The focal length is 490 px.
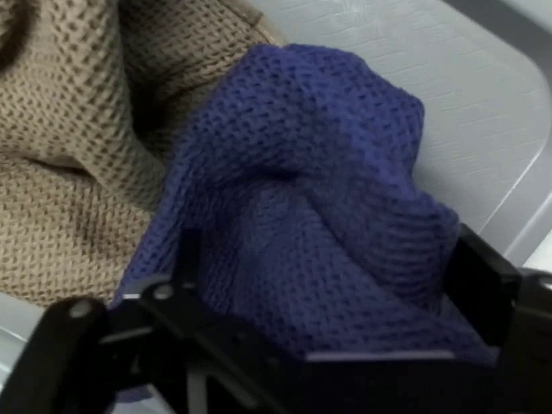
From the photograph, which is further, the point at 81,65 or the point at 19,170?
the point at 19,170

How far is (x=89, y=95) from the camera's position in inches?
6.05

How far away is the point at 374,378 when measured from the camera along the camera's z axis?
0.089 meters

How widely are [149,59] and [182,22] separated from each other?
0.83 inches

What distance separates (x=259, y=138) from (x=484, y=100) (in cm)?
14.5

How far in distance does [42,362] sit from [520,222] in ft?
0.753

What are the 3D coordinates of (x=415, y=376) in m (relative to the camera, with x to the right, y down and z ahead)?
(0.024, 0.030, 0.090)

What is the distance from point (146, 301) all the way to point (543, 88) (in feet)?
0.723

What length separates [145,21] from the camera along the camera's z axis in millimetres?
200

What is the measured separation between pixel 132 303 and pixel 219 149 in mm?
57

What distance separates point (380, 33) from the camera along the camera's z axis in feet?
0.769

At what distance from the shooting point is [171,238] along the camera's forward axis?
15.6 centimetres

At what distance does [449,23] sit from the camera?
0.771ft

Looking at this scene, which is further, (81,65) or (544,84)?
(544,84)

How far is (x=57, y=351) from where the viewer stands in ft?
0.303

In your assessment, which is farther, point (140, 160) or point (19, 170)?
point (19, 170)

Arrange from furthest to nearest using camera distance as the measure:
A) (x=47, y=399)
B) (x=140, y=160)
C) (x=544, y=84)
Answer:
(x=544, y=84), (x=140, y=160), (x=47, y=399)

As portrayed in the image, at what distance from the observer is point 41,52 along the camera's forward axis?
16.2 centimetres

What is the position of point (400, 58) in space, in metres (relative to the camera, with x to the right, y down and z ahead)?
(0.059, -0.071, 0.238)

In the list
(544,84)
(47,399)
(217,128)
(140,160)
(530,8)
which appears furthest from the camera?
(544,84)

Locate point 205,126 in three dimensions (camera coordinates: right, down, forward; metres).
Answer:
(-0.022, -0.025, 0.147)

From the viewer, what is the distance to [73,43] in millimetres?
144

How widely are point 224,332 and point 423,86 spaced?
0.610 ft
